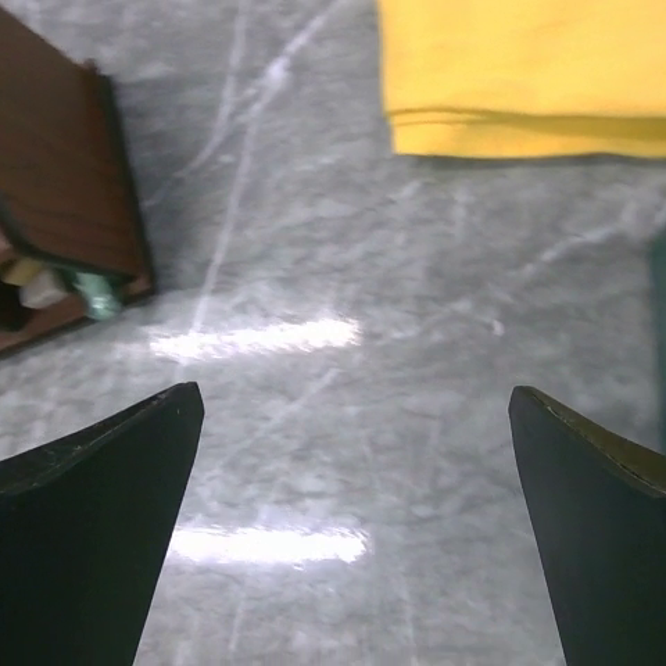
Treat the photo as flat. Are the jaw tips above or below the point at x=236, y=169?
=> below
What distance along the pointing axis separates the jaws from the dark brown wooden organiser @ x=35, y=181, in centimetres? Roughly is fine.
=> 13 centimetres
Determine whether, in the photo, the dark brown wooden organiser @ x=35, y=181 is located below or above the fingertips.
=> above
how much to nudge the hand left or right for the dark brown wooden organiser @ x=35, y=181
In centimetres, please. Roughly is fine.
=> left by 15 centimetres
